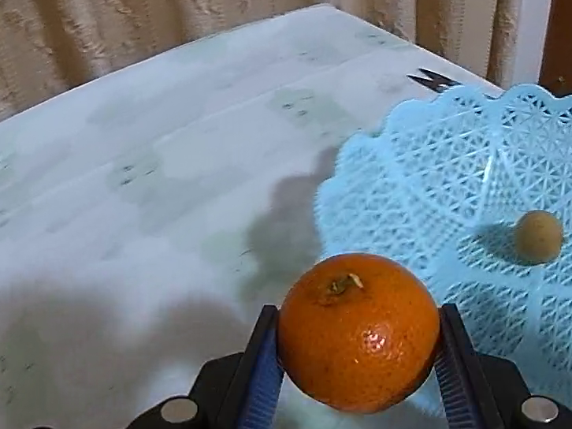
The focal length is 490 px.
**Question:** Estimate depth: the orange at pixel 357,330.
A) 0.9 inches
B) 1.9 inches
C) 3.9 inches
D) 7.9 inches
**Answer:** C)

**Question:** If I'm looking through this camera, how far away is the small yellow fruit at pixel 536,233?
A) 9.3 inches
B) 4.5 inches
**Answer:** A)

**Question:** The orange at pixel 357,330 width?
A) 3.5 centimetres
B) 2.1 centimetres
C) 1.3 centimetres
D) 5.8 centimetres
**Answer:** A)

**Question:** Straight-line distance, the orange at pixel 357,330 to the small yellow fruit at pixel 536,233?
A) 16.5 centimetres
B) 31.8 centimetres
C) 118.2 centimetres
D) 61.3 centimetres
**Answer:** A)

